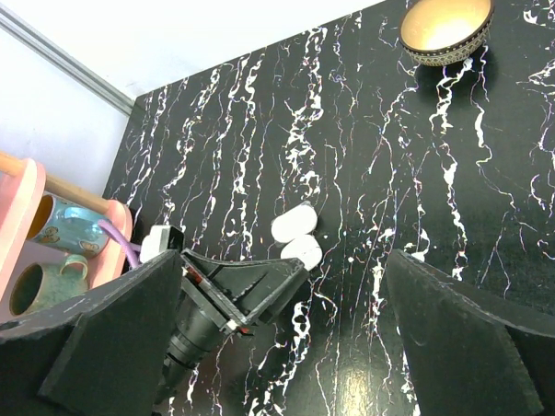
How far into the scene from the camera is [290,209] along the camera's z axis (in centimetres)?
52.4

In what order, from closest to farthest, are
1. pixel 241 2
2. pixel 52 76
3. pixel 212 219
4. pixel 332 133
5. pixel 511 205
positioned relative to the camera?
pixel 511 205 → pixel 332 133 → pixel 212 219 → pixel 241 2 → pixel 52 76

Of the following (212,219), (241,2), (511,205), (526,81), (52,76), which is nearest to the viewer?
(511,205)

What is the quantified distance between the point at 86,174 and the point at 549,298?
2.886ft

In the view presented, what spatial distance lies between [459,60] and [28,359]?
0.52 m

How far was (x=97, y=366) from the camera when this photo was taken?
0.09 metres

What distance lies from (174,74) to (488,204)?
715mm

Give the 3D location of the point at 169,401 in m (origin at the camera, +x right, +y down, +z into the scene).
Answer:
(-0.151, 0.271, 0.500)

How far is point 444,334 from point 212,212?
21.12 inches

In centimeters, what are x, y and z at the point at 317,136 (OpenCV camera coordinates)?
(6.1, -10.9, 55.3)

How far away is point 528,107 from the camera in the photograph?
404 mm

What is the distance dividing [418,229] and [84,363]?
0.39 m

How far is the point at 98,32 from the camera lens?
0.74 m

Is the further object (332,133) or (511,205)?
(332,133)

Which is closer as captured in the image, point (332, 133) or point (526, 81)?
point (526, 81)

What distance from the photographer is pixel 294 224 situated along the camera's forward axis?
0.48 meters

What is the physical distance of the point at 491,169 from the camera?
1.303ft

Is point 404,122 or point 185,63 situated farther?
point 185,63

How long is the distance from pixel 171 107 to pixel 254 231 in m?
0.43

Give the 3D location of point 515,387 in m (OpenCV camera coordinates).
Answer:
(0.044, 0.033, 0.064)

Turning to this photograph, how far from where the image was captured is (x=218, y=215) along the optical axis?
596mm

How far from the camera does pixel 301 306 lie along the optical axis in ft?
1.49

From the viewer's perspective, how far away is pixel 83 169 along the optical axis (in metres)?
0.83
